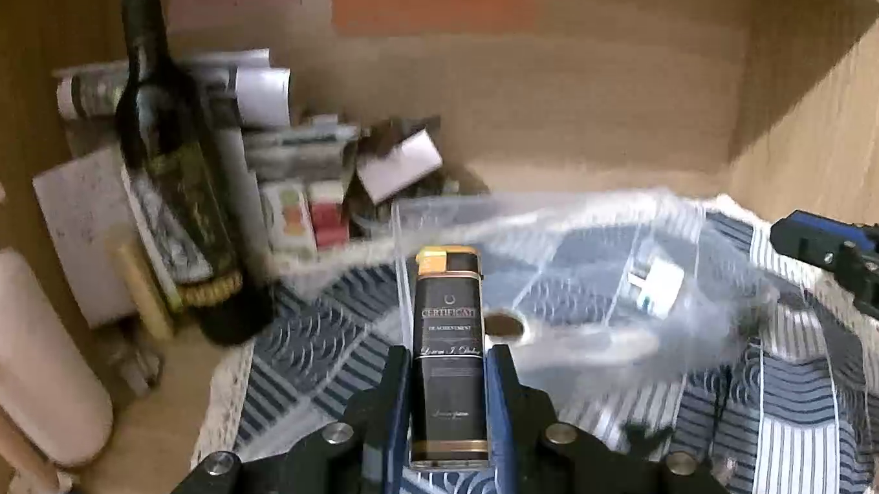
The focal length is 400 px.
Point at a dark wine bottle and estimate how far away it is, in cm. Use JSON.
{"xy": [179, 163], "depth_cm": 19.6}
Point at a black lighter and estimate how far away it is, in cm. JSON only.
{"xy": [449, 350], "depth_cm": 12.1}
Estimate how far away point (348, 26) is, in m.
0.33
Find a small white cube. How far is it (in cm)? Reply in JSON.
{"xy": [655, 286], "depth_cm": 28.7}
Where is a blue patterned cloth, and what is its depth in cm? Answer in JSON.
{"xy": [774, 422], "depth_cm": 20.0}
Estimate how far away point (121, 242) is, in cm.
23.1
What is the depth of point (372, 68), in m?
0.35
